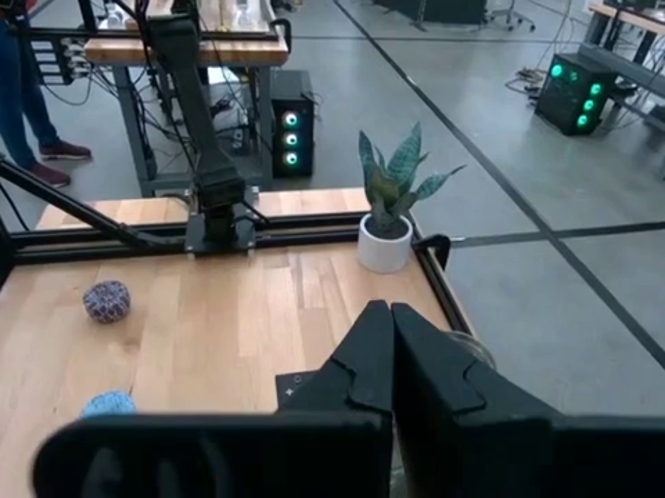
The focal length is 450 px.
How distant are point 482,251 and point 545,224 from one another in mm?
488

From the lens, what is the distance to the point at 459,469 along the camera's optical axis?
5.8cm

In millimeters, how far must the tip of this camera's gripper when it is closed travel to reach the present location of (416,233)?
792

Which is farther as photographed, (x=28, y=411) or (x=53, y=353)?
(x=53, y=353)

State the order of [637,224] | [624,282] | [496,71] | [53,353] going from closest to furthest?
[53,353] → [624,282] → [637,224] → [496,71]

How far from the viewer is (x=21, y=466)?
531 mm

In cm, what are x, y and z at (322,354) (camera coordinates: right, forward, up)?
(-1.5, 67.3, -15.8)

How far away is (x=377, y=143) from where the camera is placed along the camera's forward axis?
9.992 feet

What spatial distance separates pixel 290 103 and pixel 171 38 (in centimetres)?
166.2

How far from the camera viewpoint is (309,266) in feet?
2.696

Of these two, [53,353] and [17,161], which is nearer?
[53,353]

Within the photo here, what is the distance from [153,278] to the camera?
77.8 centimetres

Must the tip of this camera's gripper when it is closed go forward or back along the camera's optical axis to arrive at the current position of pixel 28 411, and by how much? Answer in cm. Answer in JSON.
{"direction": "forward", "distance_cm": 47.5}

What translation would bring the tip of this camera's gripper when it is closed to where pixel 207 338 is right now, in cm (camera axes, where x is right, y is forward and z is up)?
(-20.4, 57.8, -11.7)

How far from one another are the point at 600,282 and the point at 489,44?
3932 millimetres

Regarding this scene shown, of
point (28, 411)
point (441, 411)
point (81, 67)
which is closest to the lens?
point (441, 411)

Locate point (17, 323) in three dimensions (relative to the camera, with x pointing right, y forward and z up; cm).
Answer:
(-47.5, 69.2, -11.2)

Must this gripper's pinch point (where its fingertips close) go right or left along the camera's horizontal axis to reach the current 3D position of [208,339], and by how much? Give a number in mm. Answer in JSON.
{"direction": "left", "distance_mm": 201}

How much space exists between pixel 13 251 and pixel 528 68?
4.864 m

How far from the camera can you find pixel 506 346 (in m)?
1.759

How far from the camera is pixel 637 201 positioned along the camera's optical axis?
2676mm

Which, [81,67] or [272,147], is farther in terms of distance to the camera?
[272,147]

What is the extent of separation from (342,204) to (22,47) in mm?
2057

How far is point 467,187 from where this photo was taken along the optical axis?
8.867ft

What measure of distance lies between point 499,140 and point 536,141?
0.286 metres

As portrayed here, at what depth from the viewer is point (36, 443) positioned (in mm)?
553

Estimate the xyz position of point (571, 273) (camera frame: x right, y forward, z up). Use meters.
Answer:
(1.162, 2.129, -0.118)
